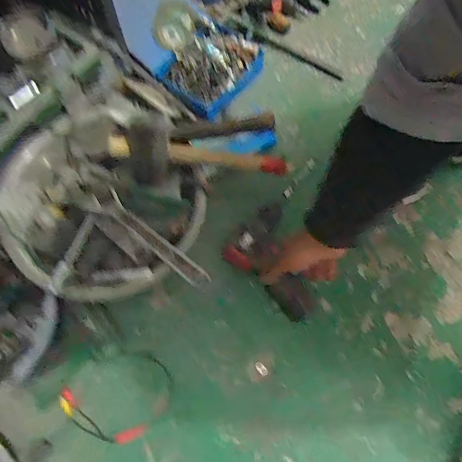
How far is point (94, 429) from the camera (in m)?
0.58
